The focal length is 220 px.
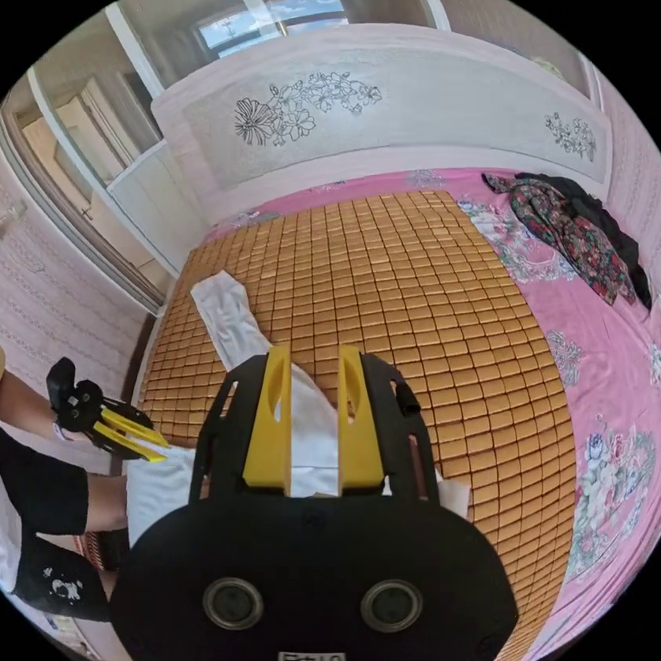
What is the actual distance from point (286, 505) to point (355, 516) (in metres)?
0.02

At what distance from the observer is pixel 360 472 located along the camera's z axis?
0.190 feet

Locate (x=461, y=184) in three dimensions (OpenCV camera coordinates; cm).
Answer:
(33.3, -37.1, 43.7)

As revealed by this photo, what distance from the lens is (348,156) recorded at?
1.530 ft

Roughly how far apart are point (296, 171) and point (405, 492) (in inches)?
25.30

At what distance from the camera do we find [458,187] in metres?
0.43

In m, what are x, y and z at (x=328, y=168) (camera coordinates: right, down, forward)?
(0.002, -0.419, 0.488)

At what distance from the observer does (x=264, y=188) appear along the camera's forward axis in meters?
0.52

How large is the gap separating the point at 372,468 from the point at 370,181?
2.002 feet

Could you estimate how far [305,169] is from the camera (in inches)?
19.13

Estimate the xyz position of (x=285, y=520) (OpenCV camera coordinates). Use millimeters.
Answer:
(-10, 45, 40)

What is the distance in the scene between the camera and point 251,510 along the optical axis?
4.1 centimetres

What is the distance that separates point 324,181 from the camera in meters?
0.52

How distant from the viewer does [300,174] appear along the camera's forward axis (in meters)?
0.50

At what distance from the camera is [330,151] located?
453 mm
